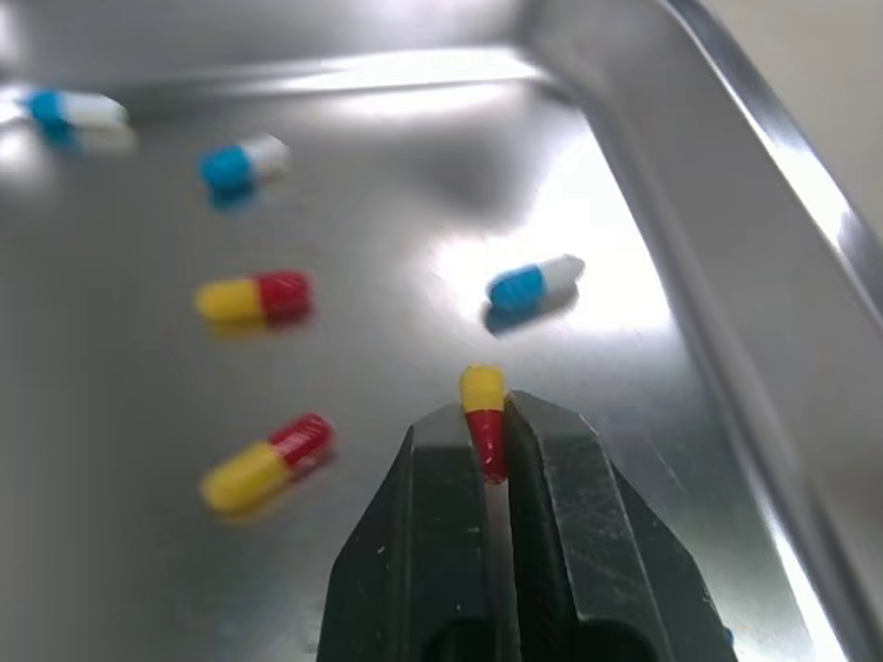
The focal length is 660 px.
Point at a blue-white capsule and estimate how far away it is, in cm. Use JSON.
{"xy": [530, 285], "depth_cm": 13.4}
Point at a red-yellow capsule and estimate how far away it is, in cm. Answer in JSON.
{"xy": [300, 447], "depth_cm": 11.3}
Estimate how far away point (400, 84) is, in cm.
17.9
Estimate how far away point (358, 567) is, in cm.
6.6
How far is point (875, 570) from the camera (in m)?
0.098
